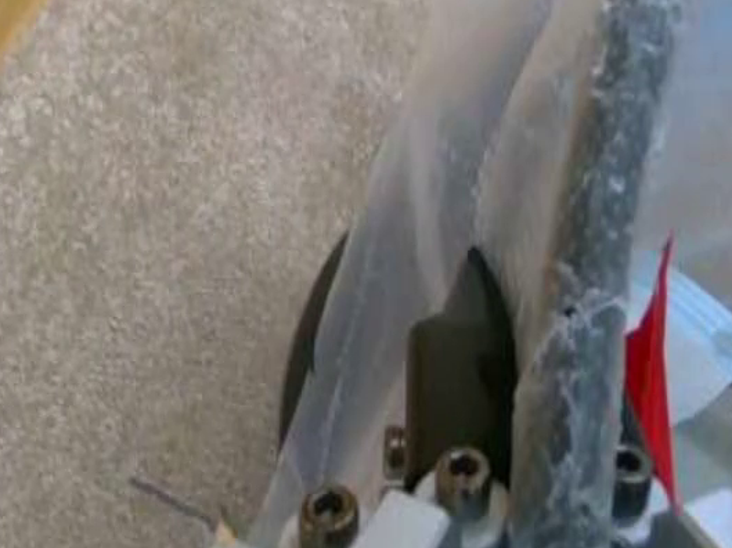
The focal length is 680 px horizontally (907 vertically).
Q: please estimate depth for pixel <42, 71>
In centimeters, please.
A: 46.6 cm
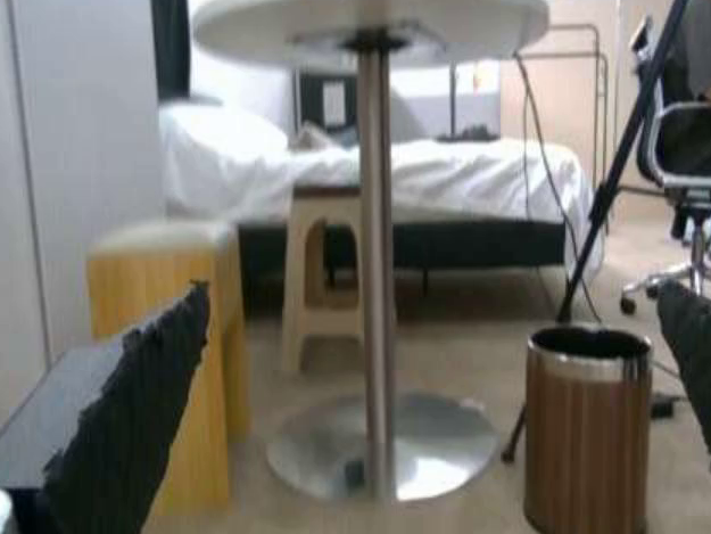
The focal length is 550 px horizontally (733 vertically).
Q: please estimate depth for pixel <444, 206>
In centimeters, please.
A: 278.9 cm
